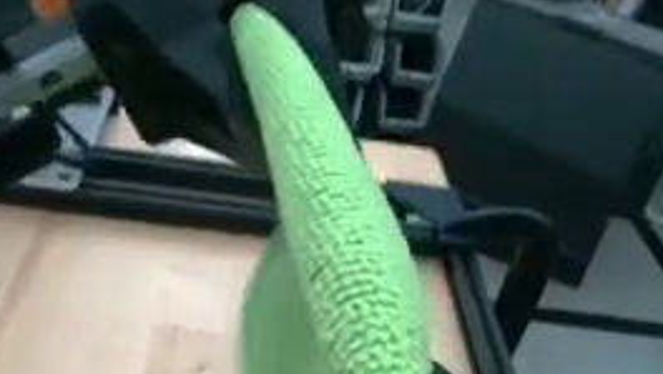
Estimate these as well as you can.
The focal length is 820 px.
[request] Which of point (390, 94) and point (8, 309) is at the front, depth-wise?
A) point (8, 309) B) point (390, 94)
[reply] A
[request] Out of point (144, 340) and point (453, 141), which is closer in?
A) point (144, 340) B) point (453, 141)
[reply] A
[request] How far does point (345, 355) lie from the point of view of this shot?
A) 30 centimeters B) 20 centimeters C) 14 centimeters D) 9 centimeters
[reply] D
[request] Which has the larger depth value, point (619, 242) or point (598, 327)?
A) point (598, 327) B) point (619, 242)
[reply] B
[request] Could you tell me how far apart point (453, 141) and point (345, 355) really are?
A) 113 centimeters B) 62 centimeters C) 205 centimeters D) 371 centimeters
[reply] C
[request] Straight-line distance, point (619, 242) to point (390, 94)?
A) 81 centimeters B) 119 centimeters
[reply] A
